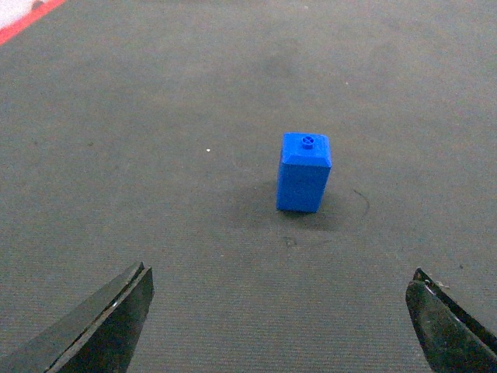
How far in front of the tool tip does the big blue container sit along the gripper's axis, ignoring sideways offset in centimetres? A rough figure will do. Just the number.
18
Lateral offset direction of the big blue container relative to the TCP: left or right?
right
